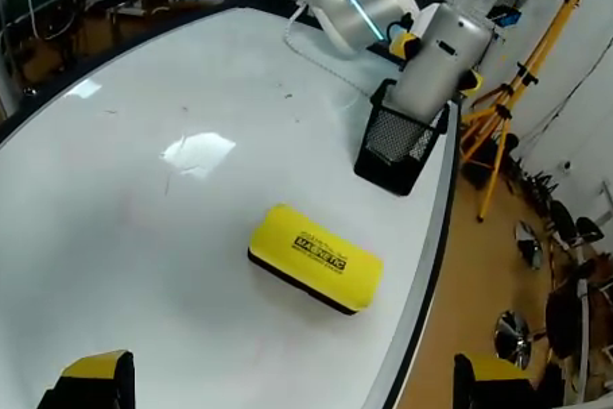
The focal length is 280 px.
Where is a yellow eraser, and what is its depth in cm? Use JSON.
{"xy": [291, 247], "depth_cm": 22.6}
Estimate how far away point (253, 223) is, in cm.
26.1
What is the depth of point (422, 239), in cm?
29.4
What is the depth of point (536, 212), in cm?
177.1
